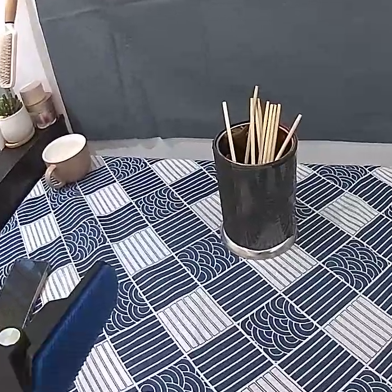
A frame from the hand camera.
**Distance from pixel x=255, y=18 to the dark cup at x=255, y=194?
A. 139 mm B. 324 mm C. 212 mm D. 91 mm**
B. 324 mm

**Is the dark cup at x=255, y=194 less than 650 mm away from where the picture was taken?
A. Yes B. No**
A. Yes

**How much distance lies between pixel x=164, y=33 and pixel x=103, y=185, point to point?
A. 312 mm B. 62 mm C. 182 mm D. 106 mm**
A. 312 mm

